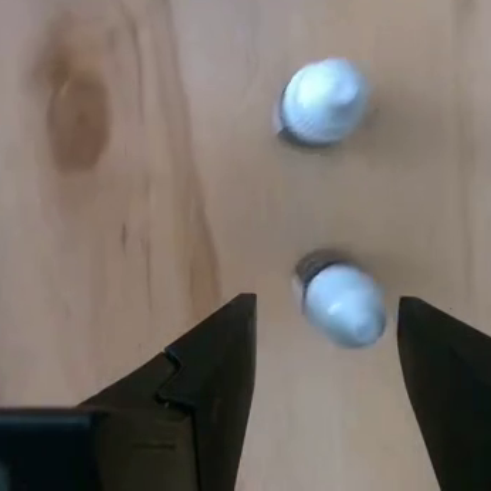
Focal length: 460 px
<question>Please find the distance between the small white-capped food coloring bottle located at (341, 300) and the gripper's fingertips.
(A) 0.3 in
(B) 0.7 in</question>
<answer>A</answer>
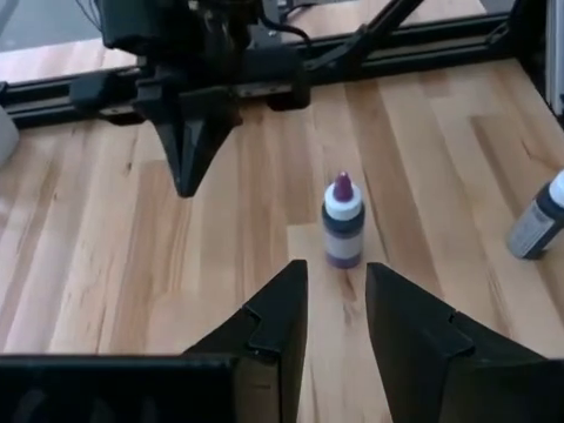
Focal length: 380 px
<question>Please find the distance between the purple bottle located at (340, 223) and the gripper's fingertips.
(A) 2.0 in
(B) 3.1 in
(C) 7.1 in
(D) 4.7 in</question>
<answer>C</answer>
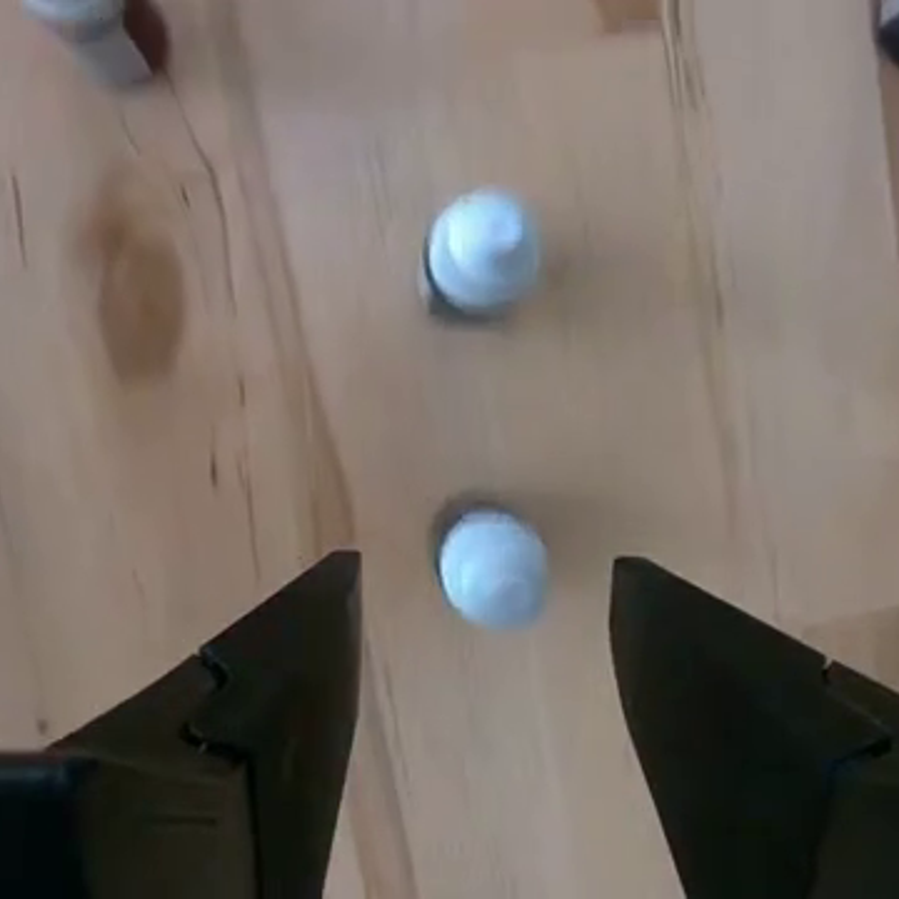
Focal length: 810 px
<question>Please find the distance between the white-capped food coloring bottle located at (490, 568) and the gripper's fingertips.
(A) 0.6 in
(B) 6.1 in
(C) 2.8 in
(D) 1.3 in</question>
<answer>A</answer>
